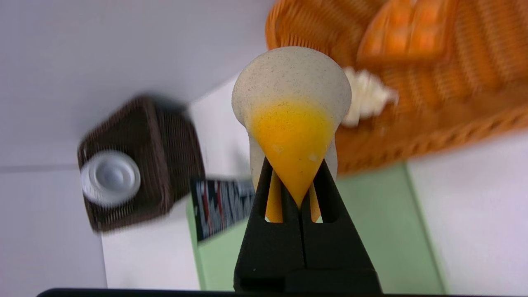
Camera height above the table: 32 cm.
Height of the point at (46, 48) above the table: 23 cm.
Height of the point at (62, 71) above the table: 21 cm.
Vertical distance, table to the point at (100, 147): 7 cm.
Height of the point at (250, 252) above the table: 27 cm.
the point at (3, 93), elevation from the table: 25 cm.
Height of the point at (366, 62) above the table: 4 cm.
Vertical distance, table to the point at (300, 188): 25 cm.
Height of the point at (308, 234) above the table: 26 cm.
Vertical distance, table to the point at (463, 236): 0 cm.
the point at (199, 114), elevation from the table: 0 cm.
